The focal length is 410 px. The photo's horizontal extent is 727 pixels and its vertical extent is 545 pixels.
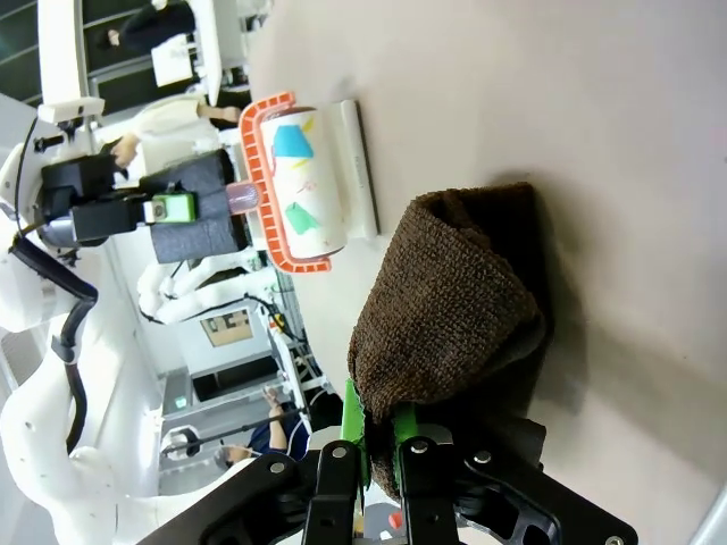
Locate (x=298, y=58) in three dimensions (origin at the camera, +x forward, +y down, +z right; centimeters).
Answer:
(39.9, -24.1, -7.0)

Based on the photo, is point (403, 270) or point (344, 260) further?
point (344, 260)

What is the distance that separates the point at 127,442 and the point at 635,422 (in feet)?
14.610

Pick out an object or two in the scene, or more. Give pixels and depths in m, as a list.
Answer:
- cloth (456, 307): 0.114 m

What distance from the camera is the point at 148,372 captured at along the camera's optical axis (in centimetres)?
484.4

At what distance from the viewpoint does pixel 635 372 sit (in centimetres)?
12.8

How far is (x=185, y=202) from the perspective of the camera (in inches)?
12.40

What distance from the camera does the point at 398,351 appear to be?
0.118 metres

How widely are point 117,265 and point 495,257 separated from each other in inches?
206.33

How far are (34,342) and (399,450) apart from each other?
3366mm

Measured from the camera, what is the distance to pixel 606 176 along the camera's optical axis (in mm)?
122

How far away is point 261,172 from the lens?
0.301 m

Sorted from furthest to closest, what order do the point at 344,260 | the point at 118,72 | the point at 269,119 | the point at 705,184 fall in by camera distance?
the point at 118,72
the point at 344,260
the point at 269,119
the point at 705,184

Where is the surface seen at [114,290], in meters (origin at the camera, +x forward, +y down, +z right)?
(4.465, 0.100, -3.060)

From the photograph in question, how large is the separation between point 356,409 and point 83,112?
40.0 centimetres

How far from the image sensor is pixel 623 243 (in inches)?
4.83

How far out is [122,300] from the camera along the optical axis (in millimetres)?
4677

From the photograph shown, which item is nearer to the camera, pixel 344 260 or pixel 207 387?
pixel 344 260
